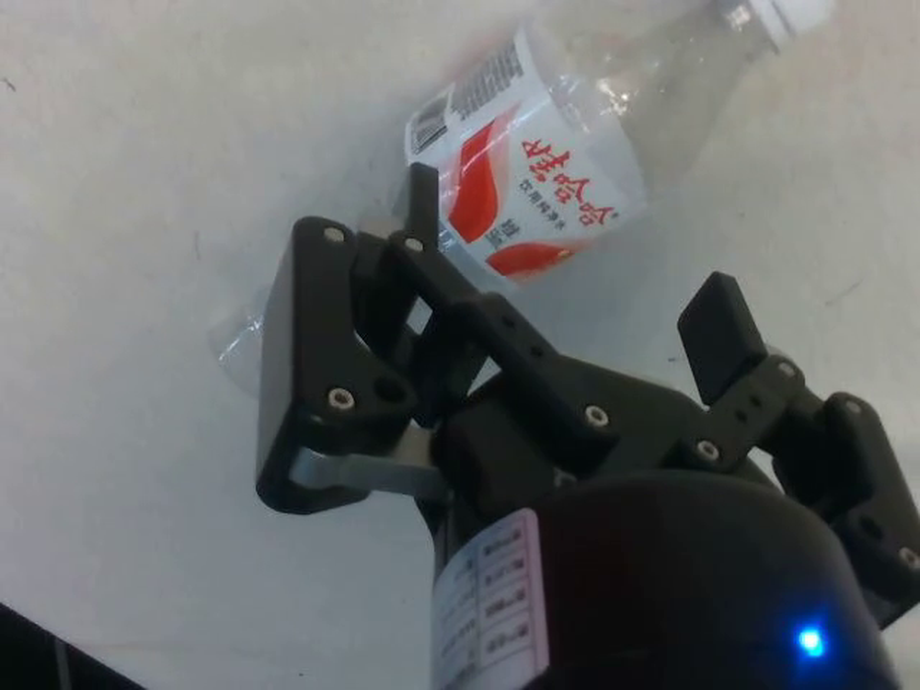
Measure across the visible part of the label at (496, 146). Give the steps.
Real size ≈ 6.4 cm
Edge pixels: (451, 86), (574, 251)
Size in the image = √((574 - 451)² + (251 - 86)²) = 206 px
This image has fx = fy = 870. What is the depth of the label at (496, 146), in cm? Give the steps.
Depth = focal length × real size / size in the image = 870 × 6.4 / 206 = 27.0 cm
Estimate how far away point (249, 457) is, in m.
0.448
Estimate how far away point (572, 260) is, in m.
0.352
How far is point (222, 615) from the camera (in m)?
0.567
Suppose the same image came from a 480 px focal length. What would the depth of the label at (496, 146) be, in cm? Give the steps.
Depth = focal length × real size / size in the image = 480 × 6.4 / 206 = 14.9 cm
